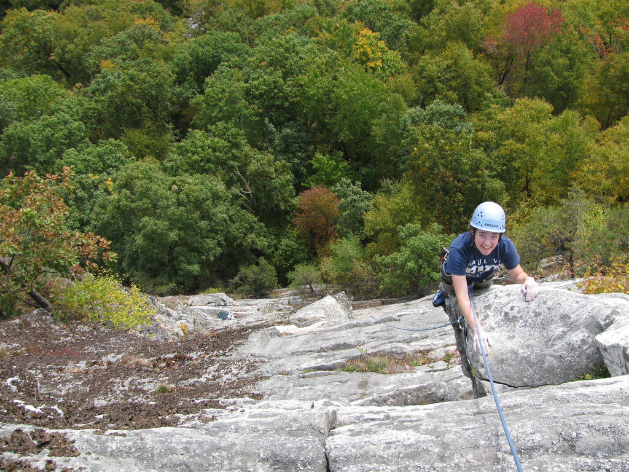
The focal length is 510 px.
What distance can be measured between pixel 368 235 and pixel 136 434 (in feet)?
105

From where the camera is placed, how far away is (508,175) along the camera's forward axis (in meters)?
35.0

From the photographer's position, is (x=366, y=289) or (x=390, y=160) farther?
(x=390, y=160)

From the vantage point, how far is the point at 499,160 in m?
34.7

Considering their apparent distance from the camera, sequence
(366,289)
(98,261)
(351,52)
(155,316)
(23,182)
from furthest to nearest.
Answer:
1. (351,52)
2. (98,261)
3. (366,289)
4. (155,316)
5. (23,182)

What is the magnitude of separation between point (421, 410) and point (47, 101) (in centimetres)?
5248

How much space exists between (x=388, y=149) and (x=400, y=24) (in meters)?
18.0

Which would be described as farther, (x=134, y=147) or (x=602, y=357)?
(x=134, y=147)

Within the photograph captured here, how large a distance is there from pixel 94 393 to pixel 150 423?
403 centimetres

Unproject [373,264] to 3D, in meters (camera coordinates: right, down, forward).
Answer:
(3.92, 1.89, 33.56)

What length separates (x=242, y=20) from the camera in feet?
200

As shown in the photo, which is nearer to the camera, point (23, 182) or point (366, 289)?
point (23, 182)

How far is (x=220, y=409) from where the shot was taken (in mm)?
7914

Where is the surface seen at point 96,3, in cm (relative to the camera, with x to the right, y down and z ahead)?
(-3371, -3599, 7856)

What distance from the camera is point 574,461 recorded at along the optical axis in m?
4.40

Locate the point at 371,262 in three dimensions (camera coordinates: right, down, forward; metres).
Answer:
(3.79, 1.78, 33.88)

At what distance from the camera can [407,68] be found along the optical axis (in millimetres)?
48062

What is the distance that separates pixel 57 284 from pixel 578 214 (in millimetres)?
21934

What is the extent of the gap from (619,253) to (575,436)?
17.5 m

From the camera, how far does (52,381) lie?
1003 cm

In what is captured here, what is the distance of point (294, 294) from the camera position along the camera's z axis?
36.7 meters

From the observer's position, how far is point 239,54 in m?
53.2

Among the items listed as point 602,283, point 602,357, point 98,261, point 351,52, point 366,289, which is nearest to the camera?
point 602,357
